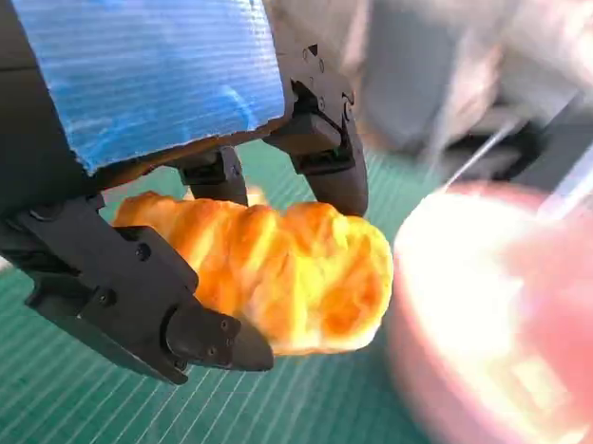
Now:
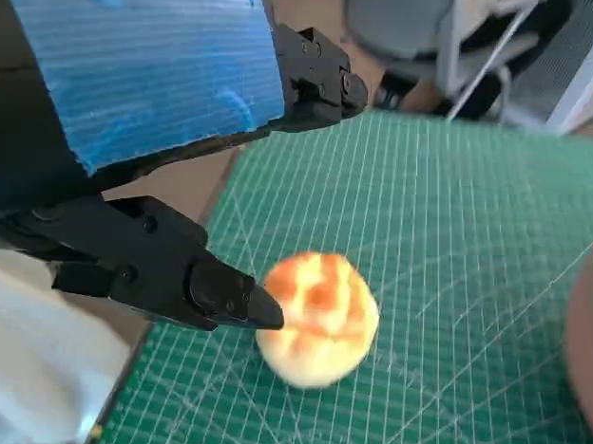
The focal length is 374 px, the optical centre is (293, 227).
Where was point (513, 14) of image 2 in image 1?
[490, 134]
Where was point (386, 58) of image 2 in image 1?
[383, 138]
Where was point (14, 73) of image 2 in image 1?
on the gripper
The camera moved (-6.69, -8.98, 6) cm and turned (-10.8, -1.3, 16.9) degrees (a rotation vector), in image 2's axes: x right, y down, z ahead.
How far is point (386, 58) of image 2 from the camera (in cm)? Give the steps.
Same point in image 1: (383, 138)
Lens distortion: small
Corrected for the turn = (383, 138) rotated by (10.8, 1.3, -16.9) degrees = (356, 33)
Disparity in x = 356 - 386 = -30 px
Pixels from centre = 356 - 293 = 63 px
Depth = (focal length · move right - pixels from centre · move ahead) / disparity = (374 · (-6.69) - 63 · 6) / (-30) = (-2502.06 - 378) / (-30) = -2880.06 / (-30) = 96.0 cm
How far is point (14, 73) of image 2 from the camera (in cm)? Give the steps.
Same point in image 1: it moves with the camera, so can't triangulate
Estimated depth ≈ 4.8 cm
